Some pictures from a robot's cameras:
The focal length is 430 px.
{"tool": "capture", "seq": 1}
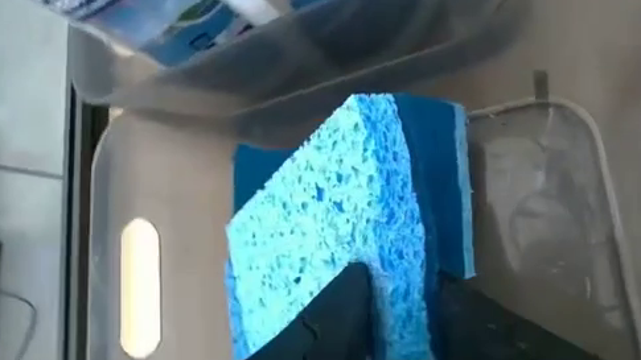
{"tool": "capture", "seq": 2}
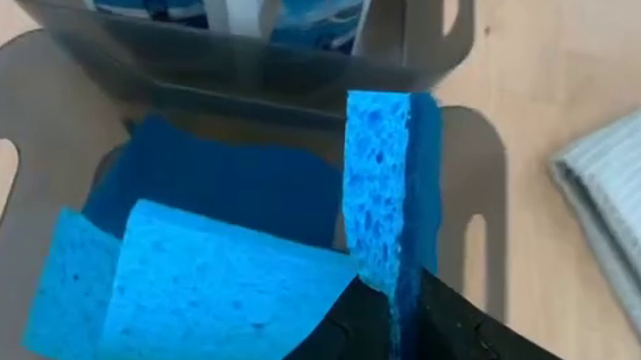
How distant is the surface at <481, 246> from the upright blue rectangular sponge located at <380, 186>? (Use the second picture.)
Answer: About 178 mm.
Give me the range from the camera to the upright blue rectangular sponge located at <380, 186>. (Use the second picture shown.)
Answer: About 88 mm.
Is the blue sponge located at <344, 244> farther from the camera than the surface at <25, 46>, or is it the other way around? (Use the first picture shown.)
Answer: The surface at <25, 46>.
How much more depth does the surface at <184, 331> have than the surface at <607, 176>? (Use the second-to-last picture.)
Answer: About 41 mm.
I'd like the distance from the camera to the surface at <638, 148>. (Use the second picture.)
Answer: About 252 mm.
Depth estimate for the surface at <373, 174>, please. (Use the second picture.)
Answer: About 89 mm.
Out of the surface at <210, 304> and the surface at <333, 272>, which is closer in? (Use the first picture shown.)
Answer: The surface at <333, 272>.
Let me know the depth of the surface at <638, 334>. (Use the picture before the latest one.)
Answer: About 138 mm.
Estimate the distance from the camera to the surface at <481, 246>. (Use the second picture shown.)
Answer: About 242 mm.
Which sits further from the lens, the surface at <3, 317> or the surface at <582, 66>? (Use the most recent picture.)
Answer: The surface at <582, 66>.
